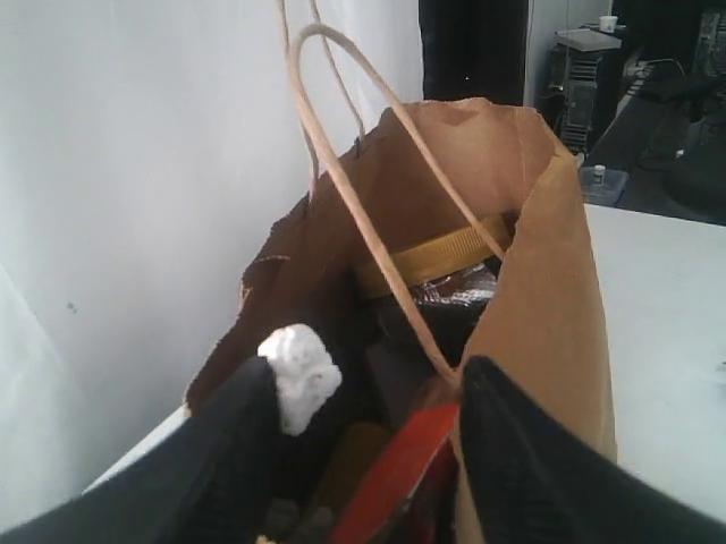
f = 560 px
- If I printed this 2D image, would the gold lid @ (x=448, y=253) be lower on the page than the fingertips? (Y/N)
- N.
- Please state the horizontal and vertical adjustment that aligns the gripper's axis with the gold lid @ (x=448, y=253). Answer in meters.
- 0.044 m to the right, 0.034 m down.
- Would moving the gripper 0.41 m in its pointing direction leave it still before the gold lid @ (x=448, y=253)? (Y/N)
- N.
